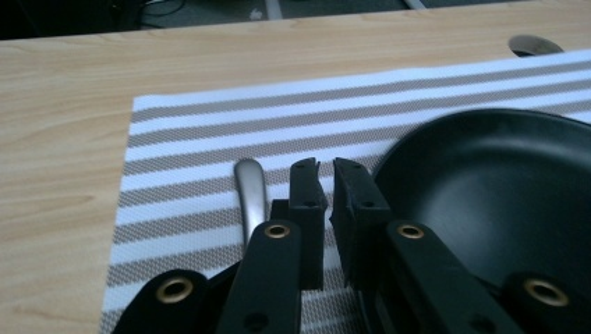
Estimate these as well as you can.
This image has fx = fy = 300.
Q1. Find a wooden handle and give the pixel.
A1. This image doesn't seem to have a wooden handle in it.

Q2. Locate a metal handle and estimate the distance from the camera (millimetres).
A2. 251,199, 175 millimeters

